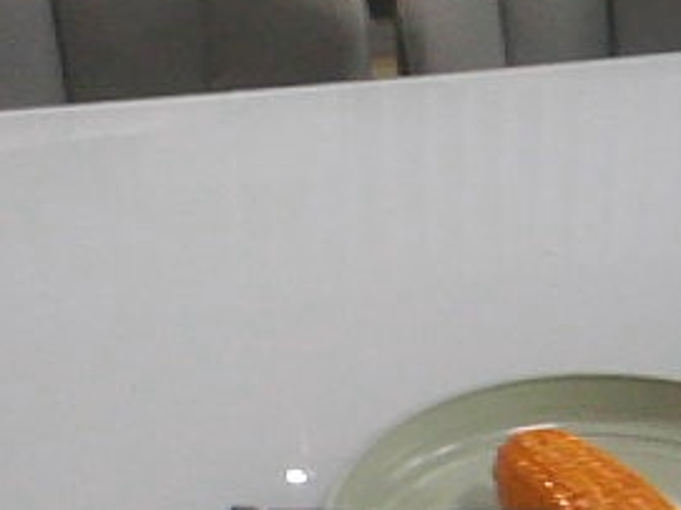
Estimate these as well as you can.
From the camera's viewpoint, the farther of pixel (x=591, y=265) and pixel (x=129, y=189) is pixel (x=129, y=189).
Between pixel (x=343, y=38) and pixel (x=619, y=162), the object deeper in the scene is pixel (x=343, y=38).
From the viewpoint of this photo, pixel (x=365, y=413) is 49.9 cm away.
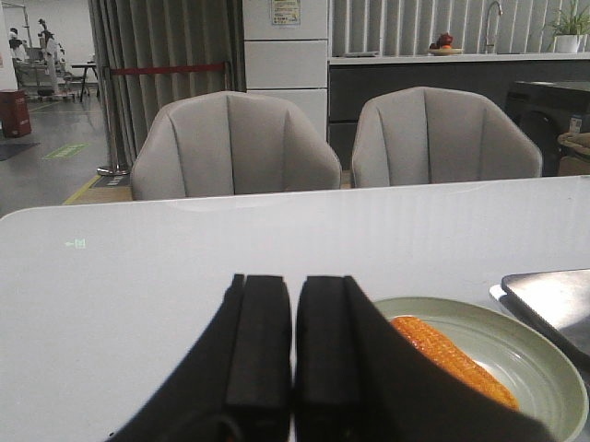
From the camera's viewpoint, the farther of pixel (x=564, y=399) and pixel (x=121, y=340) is pixel (x=121, y=340).
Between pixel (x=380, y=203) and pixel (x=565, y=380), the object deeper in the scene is pixel (x=380, y=203).
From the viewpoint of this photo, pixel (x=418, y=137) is 124.2 cm away.
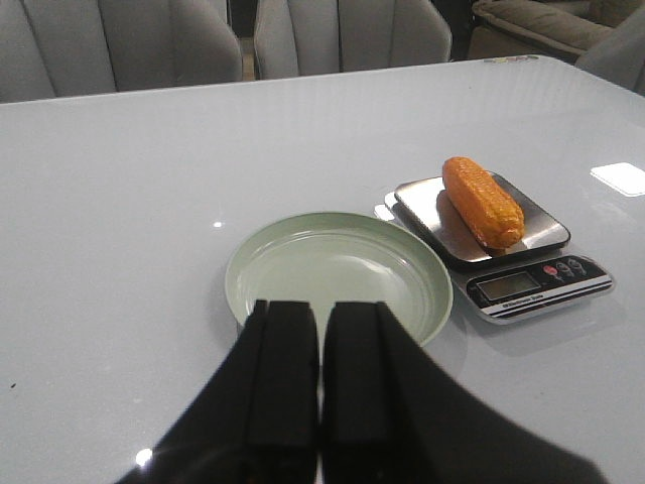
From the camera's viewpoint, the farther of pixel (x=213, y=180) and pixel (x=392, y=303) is pixel (x=213, y=180).
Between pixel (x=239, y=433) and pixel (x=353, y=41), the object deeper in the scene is pixel (x=353, y=41).
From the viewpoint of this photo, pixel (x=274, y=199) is 58.7 cm away.
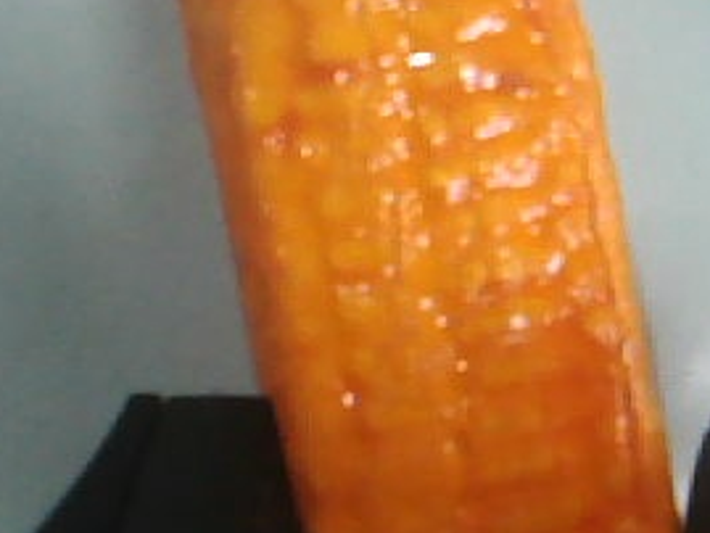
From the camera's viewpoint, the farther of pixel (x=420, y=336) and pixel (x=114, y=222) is pixel (x=114, y=222).
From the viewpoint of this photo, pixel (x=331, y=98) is 10.5 cm away.
